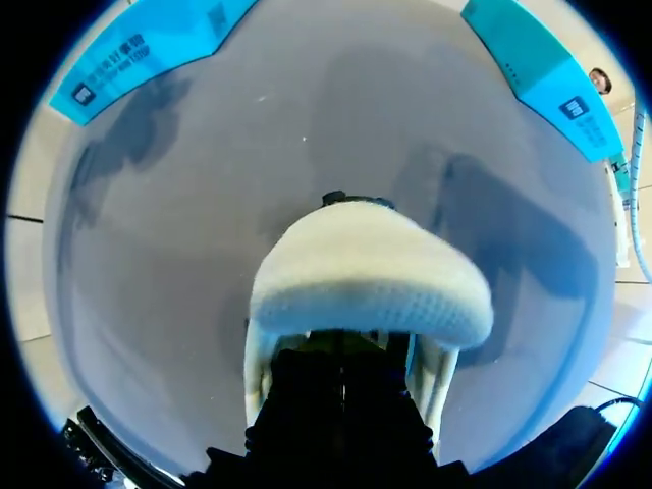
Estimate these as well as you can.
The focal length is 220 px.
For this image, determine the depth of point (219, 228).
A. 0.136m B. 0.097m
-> A
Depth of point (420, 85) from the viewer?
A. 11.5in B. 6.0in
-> B
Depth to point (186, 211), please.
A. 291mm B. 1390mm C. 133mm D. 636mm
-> C
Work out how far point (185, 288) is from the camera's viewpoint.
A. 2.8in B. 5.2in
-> B
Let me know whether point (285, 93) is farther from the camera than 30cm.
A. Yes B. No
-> B
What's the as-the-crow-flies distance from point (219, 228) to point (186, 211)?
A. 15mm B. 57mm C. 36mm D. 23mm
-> C
